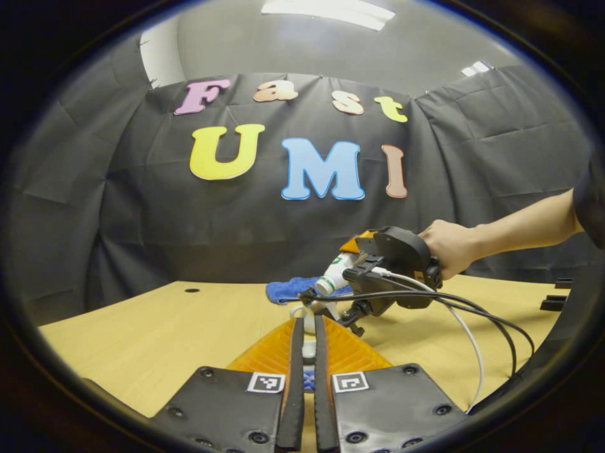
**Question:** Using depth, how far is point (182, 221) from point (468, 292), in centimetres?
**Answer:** Best guess: 107.5 cm.

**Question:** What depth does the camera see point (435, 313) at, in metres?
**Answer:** Looks like 0.348 m.

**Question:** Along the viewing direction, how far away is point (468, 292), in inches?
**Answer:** Close to 16.9 in.

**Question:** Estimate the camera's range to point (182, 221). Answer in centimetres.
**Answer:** Looks like 73.3 cm.

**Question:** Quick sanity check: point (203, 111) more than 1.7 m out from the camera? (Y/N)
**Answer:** N

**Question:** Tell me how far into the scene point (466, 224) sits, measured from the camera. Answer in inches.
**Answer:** It's 29.7 in away.

